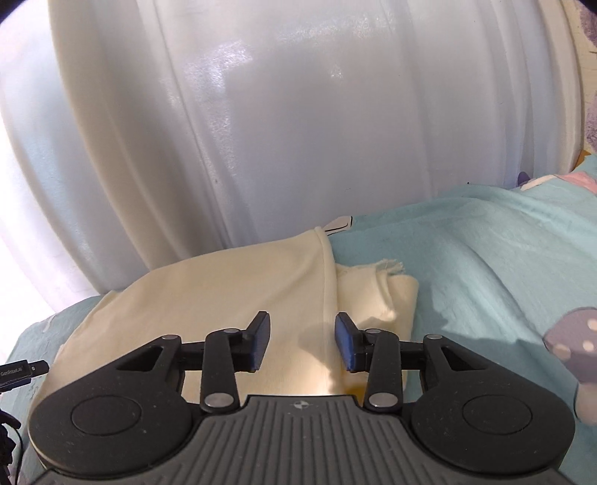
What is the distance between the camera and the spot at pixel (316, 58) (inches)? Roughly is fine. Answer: about 12 inches
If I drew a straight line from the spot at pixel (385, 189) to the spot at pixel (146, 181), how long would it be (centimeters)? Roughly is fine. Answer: about 36 centimeters
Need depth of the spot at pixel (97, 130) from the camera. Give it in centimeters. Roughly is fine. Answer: about 28 centimeters
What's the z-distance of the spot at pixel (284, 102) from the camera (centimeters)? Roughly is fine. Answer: about 34 centimeters
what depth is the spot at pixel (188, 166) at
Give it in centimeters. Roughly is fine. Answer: about 37 centimeters
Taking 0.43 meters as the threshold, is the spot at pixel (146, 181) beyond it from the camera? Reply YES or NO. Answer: NO
